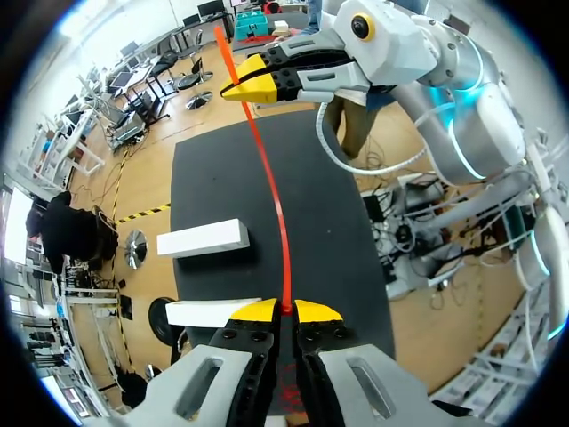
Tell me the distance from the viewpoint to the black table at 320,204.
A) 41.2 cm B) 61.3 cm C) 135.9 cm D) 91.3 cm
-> B
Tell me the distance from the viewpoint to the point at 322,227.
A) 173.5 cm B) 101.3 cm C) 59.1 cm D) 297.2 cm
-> C
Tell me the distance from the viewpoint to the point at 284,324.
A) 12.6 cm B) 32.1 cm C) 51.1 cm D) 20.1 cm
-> C
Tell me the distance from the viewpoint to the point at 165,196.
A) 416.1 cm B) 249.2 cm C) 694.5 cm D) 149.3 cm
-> D
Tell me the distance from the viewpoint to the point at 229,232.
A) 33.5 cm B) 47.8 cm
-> B
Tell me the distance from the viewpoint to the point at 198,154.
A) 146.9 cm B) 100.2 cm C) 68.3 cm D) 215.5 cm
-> C
